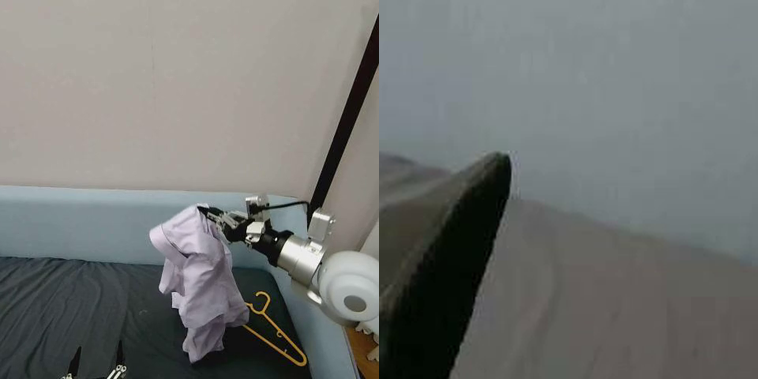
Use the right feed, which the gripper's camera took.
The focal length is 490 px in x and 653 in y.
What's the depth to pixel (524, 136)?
I'd say 784 millimeters.

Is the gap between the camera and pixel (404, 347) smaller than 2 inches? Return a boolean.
False

